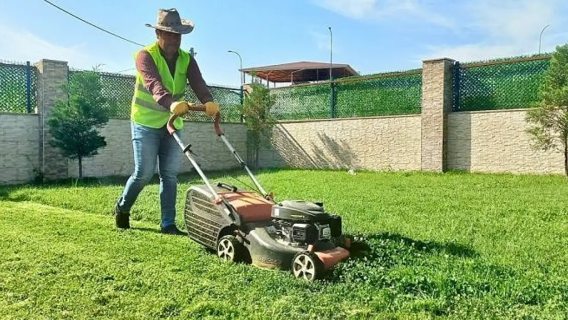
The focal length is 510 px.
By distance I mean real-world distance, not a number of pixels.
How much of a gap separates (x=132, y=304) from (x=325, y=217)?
4.58ft

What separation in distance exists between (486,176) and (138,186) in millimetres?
8415

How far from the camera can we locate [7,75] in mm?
12047

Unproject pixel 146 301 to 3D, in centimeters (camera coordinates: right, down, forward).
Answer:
(-79, 81, 290)

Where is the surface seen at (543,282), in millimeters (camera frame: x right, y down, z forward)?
(1660, 782, 3238)

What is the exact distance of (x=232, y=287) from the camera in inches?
123

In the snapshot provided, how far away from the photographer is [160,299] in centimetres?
292

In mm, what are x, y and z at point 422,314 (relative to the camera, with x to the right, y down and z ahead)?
(751, 836, 2748)

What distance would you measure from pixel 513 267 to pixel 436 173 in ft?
29.9

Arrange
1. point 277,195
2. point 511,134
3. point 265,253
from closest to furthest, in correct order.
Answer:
point 265,253 → point 277,195 → point 511,134

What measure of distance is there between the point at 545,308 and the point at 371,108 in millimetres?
12086

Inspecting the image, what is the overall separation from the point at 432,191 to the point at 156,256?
5.69 meters

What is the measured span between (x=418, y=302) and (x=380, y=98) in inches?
472

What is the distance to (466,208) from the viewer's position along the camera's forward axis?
6.42m

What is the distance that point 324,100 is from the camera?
15875mm

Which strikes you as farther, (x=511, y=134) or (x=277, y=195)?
(x=511, y=134)

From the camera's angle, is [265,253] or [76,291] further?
[265,253]

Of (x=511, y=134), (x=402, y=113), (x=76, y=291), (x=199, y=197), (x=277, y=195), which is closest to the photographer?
(x=76, y=291)

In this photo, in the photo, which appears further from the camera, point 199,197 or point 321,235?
point 199,197

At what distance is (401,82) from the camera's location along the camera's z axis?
45.6ft

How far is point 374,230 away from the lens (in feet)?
16.3

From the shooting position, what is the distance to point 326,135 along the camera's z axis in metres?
15.6

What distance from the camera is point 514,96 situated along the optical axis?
11.9 meters
